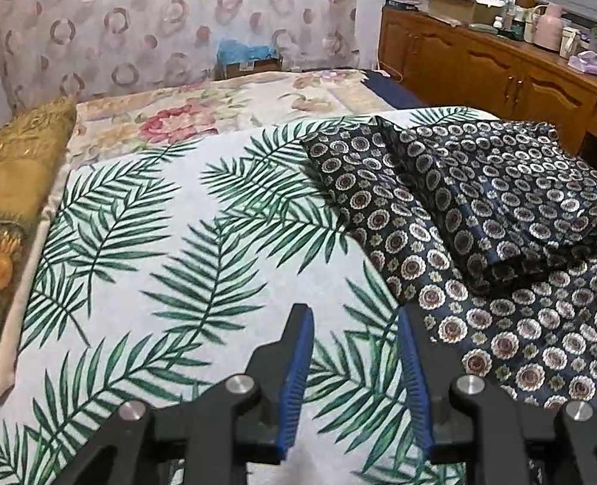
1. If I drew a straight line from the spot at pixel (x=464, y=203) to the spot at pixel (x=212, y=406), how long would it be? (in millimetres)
225 millimetres
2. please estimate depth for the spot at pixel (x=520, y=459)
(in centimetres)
5.0 centimetres
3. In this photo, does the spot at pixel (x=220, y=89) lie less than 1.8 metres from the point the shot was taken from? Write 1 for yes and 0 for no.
1
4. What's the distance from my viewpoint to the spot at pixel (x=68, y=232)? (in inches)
10.9 inches
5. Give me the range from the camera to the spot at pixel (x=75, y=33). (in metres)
1.443 metres
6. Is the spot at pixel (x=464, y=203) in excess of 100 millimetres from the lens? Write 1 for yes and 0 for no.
1
